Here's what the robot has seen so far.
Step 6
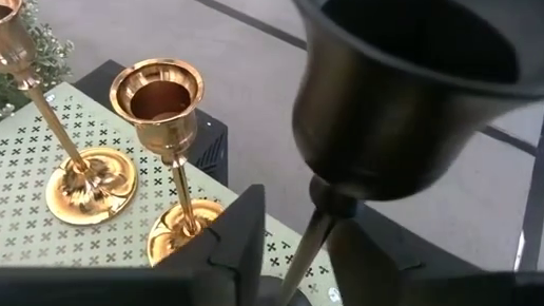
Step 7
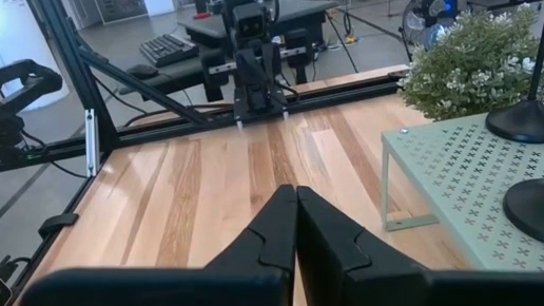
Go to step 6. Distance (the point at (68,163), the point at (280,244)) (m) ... 0.18
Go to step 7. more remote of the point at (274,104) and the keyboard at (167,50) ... keyboard at (167,50)
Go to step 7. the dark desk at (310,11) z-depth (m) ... 1.11
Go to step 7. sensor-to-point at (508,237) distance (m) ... 0.23
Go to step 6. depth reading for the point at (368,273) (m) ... 0.07
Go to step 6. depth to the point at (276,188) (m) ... 1.30
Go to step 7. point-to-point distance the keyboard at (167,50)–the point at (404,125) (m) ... 0.82
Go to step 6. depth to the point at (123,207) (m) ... 0.25
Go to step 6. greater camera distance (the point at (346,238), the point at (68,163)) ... point at (68,163)
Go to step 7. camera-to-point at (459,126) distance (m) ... 0.36
